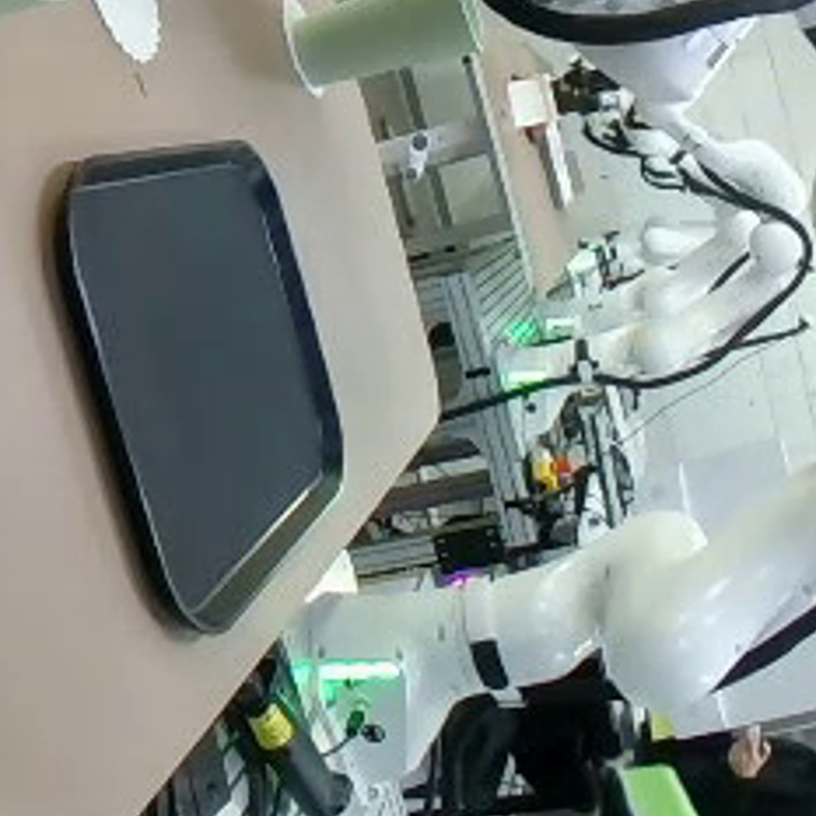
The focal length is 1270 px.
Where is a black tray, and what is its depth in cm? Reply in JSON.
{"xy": [183, 278], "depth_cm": 75.1}
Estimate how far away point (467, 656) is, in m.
1.185
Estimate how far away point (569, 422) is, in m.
2.992
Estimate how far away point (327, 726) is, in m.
1.137
